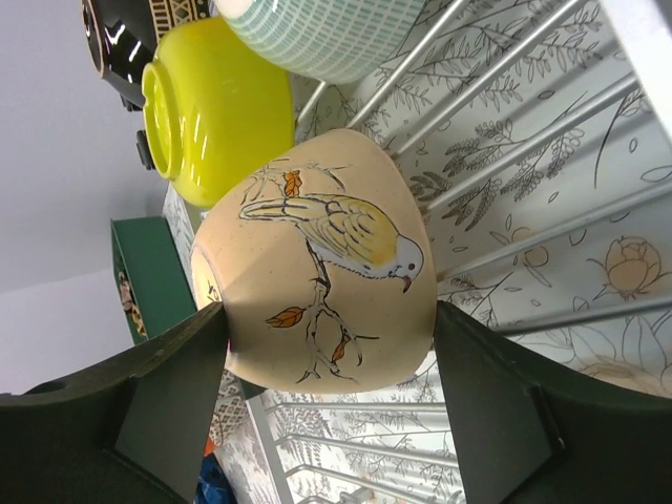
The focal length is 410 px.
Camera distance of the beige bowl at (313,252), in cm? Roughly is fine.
About 13 centimetres.

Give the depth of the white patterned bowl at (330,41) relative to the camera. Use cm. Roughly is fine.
Roughly 13 centimetres from the viewpoint.

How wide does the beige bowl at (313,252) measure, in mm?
Approximately 70 millimetres.

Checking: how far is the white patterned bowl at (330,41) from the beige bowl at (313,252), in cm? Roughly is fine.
Around 7 centimetres.

